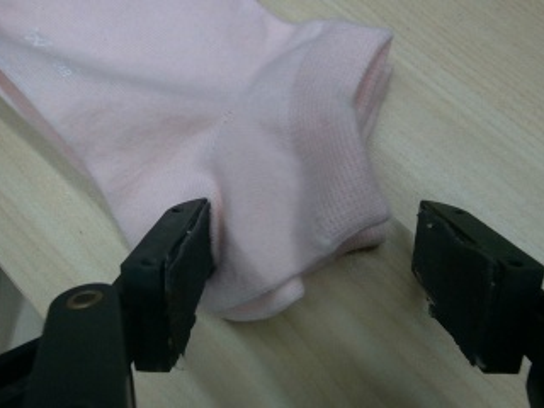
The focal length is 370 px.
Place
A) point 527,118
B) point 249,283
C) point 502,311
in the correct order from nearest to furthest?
point 502,311
point 249,283
point 527,118

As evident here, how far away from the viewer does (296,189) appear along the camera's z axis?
97 millimetres

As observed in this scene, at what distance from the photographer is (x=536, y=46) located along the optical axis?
12.1 cm

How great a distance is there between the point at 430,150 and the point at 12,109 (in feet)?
0.461

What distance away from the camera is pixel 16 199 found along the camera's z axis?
0.121 metres

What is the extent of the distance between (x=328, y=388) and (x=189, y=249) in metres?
0.060

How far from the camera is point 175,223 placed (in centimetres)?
7.8

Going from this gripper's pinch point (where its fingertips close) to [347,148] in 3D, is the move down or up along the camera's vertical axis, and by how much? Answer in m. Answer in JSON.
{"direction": "up", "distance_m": 0.020}

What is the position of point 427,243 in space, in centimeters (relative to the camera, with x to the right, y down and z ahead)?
(3.6, 0.9, 8.5)

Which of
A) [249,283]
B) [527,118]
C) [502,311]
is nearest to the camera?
[502,311]

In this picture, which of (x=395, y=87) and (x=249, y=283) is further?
(x=395, y=87)

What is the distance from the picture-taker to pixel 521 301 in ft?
0.202

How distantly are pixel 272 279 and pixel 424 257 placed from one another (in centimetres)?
3.7

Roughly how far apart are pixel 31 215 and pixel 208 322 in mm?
67

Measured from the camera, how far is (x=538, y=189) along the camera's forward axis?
0.110 m

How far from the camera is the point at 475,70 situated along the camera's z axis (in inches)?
4.75

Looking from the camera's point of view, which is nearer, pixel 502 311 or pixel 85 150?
pixel 502 311

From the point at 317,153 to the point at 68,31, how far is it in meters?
0.101

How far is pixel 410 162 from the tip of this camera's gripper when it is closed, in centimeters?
3.7

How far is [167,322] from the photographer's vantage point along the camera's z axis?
6.3 cm

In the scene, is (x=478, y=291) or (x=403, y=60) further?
(x=403, y=60)

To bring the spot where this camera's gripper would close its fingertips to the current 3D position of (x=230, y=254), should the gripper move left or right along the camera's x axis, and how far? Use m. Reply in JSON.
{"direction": "left", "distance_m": 0.022}

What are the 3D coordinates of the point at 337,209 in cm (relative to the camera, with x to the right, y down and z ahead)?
(1.6, 0.1, 8.9)

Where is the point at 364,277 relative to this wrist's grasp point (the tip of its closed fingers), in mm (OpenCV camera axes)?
(15, 15, -5)

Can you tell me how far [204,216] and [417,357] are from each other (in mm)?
71

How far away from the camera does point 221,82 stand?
0.389 ft

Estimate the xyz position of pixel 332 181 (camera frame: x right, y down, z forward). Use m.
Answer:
(0.015, -0.006, 0.091)
